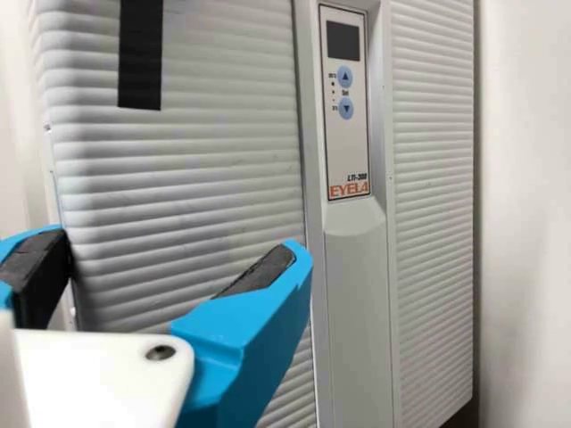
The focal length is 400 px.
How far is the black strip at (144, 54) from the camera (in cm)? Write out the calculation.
Actual size ≈ 1.4 cm
Opposite edges: (118, 54), (161, 55)
Apparent size = √((161 − 118)² + (55 − 54)²) = 43 px
Depth = focal length × actual size ÷ apparent size = 400 × 1.4 ÷ 43 = 13.0 cm
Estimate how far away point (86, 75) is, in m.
0.132
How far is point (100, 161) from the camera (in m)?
0.137
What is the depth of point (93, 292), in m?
0.141
